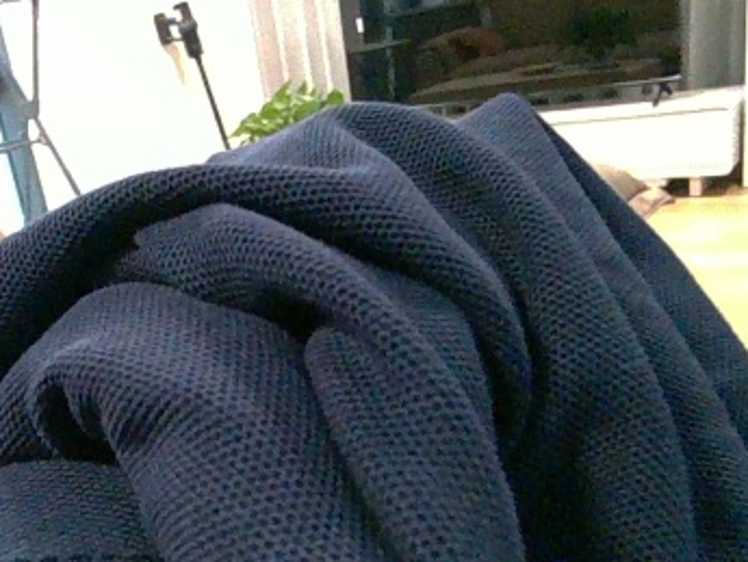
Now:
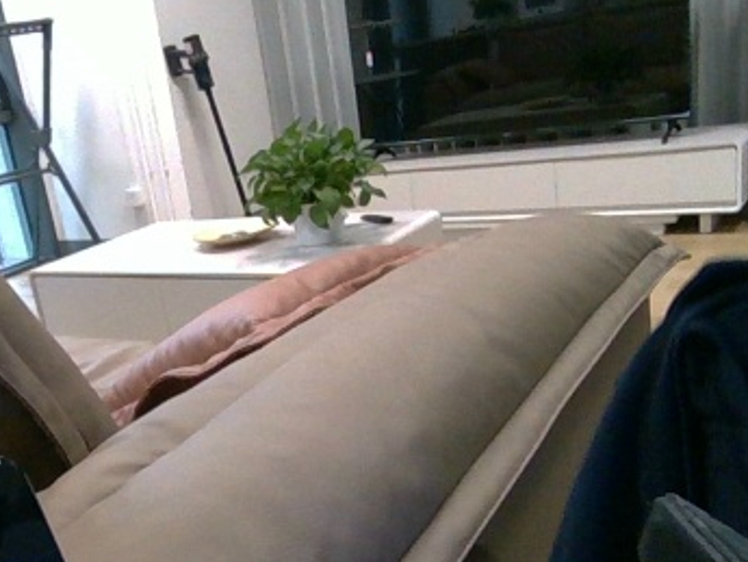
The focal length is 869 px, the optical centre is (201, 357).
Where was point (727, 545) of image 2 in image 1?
on the gripper
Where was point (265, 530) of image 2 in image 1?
hidden
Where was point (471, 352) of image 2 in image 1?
hidden
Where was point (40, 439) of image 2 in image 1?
hidden
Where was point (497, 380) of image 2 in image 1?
hidden
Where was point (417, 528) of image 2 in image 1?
hidden
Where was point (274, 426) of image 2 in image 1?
hidden
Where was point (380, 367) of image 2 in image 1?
hidden
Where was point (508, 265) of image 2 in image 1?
hidden
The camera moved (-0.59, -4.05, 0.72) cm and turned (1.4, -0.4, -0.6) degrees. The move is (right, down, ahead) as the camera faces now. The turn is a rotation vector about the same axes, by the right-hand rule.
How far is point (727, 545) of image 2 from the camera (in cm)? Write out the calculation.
In image 1: it moves with the camera, so can't triangulate
Depth by eye ≈ 8.6 cm
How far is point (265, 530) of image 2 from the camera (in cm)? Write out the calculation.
In image 1: hidden, so can't triangulate
Depth by eye ≈ 51.0 cm
